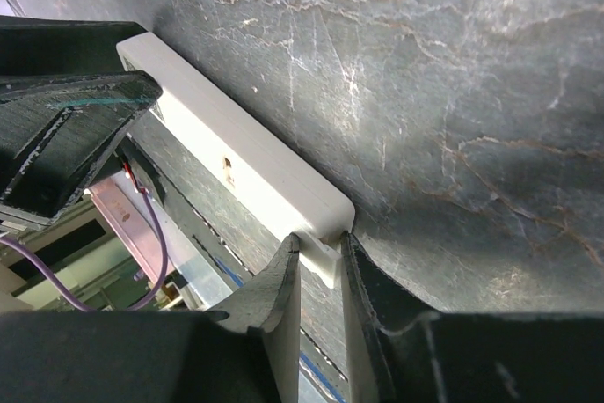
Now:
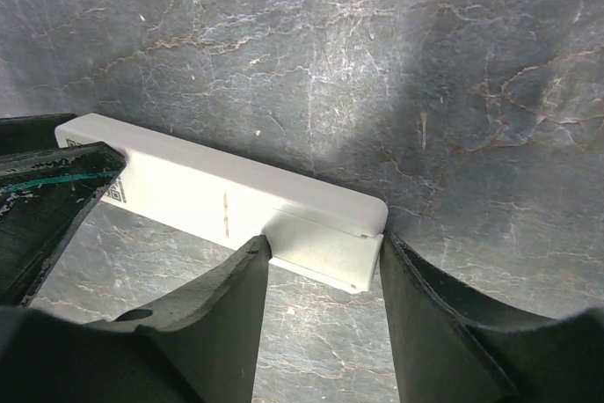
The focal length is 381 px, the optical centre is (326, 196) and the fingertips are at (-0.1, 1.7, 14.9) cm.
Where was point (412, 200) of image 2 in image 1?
[372, 208]
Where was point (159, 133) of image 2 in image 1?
[187, 63]
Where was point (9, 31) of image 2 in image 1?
out of view
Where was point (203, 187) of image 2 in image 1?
[210, 141]
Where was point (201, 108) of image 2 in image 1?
[215, 49]
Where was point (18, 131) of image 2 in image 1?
[89, 35]
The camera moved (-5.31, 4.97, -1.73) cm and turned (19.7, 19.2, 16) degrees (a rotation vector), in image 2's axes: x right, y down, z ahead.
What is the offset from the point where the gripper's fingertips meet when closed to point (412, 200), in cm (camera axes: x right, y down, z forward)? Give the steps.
Match in image 1: (372, 208)
Lens distortion: small
Without the rotation = (372, 208) rotated by (-19.7, -19.2, -16) degrees = (263, 351)
Disparity in y = 351 - 200 = 151 px
Pixels from centre = 351 - 196 = 155 px
Depth = (focal length * move down - pixels from centre * move ahead) / disparity = (381 * 4.97 - 155 * (-1.73)) / 151 = (1893.57 - (-268.15)) / 151 = 2161.72 / 151 = 14.3 cm
Right of the camera = (x - centre x) * depth / focal length = (412 - 326) * 14.3 / 381 = 3.2 cm
Down from the camera = (y - centre y) * depth / focal length = (200 - 196) * 14.3 / 381 = 0.2 cm
From the fingertips = (right, down, depth) - fingertips = (3.2, 0.2, 14.3) - (-0.1, 1.7, 14.9) = (3.3, -1.5, -0.6) cm
Would the fingertips close on that exact spot? maybe
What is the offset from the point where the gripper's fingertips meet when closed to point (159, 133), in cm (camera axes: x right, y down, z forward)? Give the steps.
Match in image 1: (187, 63)
Lens distortion: small
Without the rotation = (187, 63) rotated by (-19.7, -19.2, -16) degrees = (7, 255)
Disparity in x = 7 - 159 = -152 px
Pixels from centre = 7 - 326 = -319 px
Depth = (focal length * move right - pixels from centre * move ahead) / disparity = (381 * (-5.31) - (-319) * (-1.73)) / (-152) = (-2023.11 - 551.87) / (-152) = -2574.98 / (-152) = 16.9 cm
Right of the camera = (x - centre x) * depth / focal length = (159 - 326) * 16.9 / 381 = -7.4 cm
Down from the camera = (y - centre y) * depth / focal length = (133 - 196) * 16.9 / 381 = -2.8 cm
From the fingertips = (right, down, depth) - fingertips = (-7.4, -2.8, 16.9) - (-0.1, 1.7, 14.9) = (-7.3, -4.5, 2.0) cm
Would the fingertips close on that exact spot? no
